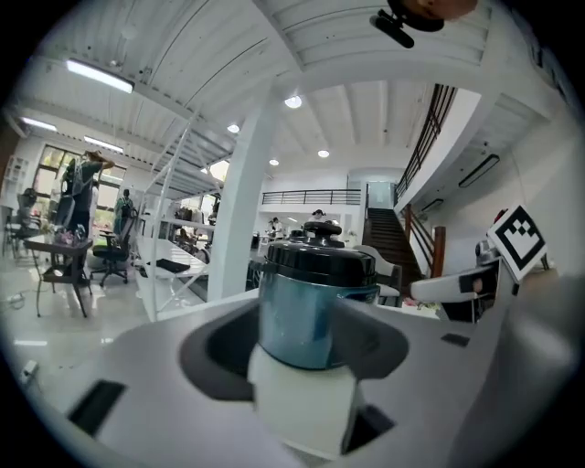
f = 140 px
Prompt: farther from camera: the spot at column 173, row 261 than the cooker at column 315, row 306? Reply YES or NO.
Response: YES.

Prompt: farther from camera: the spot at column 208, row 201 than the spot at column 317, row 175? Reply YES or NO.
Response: NO.

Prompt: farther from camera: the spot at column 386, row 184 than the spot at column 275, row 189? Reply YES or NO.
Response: NO.

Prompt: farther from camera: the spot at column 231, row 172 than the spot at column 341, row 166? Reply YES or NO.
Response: NO.

